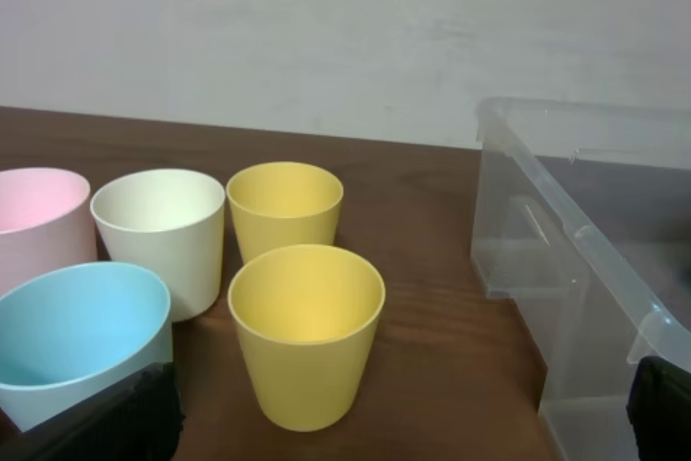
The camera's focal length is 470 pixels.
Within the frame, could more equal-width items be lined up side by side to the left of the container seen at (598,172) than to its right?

yes

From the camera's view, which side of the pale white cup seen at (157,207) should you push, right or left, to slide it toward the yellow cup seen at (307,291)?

left

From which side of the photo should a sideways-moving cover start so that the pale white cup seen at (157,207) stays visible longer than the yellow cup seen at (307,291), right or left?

right

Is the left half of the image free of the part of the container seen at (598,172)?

yes

